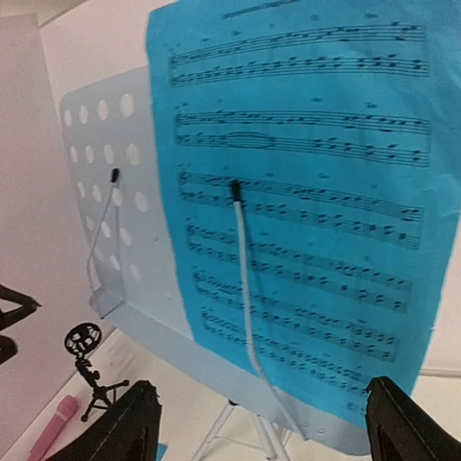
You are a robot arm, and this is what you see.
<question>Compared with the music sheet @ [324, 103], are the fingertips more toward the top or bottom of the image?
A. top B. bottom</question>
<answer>B</answer>
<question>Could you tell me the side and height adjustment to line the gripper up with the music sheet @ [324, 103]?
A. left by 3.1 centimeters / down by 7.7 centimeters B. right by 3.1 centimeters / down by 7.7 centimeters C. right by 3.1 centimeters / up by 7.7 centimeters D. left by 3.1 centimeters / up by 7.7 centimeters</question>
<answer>C</answer>
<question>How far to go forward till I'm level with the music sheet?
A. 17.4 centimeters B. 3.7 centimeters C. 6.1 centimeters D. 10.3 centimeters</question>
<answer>D</answer>
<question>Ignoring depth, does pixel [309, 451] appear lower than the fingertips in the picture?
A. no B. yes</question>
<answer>B</answer>
